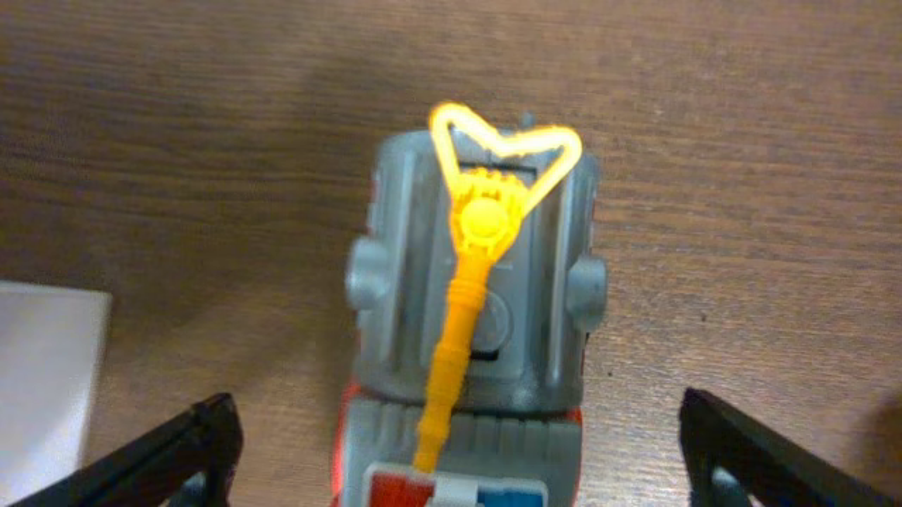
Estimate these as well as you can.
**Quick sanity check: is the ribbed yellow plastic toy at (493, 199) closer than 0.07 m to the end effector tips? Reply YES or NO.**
YES.

